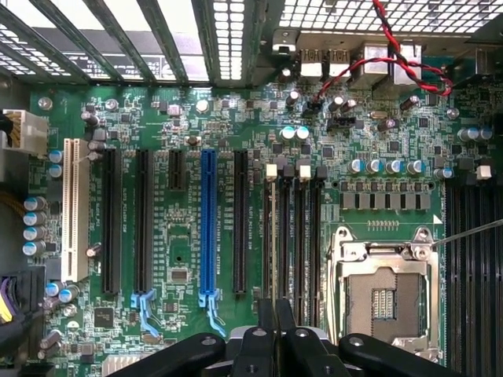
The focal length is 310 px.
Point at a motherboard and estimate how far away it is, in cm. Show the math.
Pixel: (185, 206)
Endpoints: (25, 232), (444, 226)
Span in pixels = √((444 - 25)² + (232 - 226)²) = 419 px
True span ≈ 27.1 cm
Distance from the camera = focal length · true span / span in pixels = 310 · 27.1 / 419 = 20.1 cm
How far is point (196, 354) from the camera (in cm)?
9.5
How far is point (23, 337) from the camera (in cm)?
14.7
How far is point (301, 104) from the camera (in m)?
0.206
